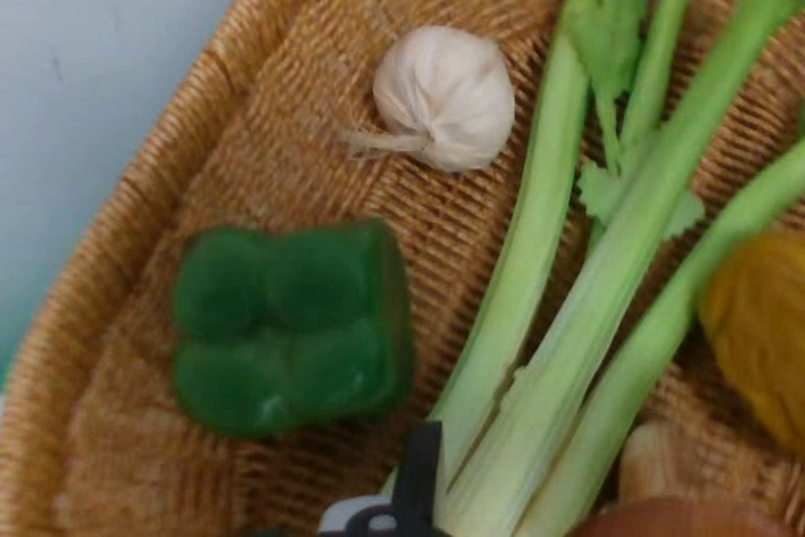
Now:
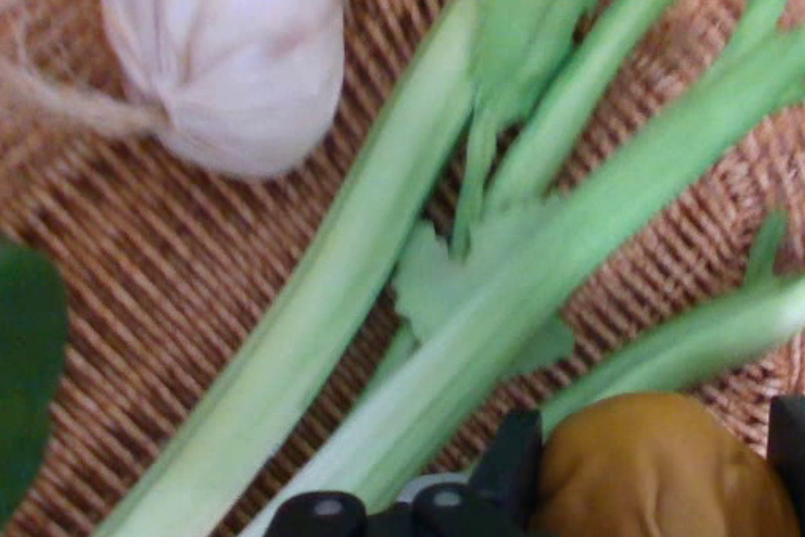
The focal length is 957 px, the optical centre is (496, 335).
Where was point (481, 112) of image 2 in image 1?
[598, 91]
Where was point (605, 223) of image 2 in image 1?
[693, 114]
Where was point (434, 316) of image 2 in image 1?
[610, 212]
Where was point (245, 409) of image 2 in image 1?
[523, 281]
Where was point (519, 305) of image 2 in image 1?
[660, 179]
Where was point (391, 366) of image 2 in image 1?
[596, 243]
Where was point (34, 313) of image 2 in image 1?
[396, 261]
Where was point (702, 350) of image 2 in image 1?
[784, 175]
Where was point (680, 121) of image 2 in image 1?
[715, 41]
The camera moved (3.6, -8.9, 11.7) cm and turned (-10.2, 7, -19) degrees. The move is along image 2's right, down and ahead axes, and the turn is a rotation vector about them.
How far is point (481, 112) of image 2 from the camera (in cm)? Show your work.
Match in image 1: (598, 91)
Lens distortion: small
With the camera's turn undone = (598, 91) rotated by (10.2, -7, 19) degrees = (592, -64)
Disparity in y = -64 − 112 = -176 px
Pixels from centre = -64 − 335 = -399 px
Depth = (focal length × move down − pixels from centre × move ahead) ÷ disparity = (957 × (-8.9) − (-399) × 11.7) ÷ (-176) = (-8517.3 − (-4668.3)) ÷ (-176) = -3849 ÷ (-176) = 21.9 cm
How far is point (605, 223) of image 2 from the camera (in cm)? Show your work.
Match in image 1: (693, 114)
Lens distortion: small
With the camera's turn undone = (693, 114) rotated by (10.2, -7, 19) degrees = (674, -4)
Disparity in y = -4 − 223 = -227 px
Pixels from centre = -4 − 335 = -339 px
Depth = (focal length × move down − pixels from centre × move ahead) ÷ disparity = (957 × (-8.9) − (-339) × 11.7) ÷ (-227) = (-8517.3 − (-3966.3)) ÷ (-227) = -4551 ÷ (-227) = 20.0 cm
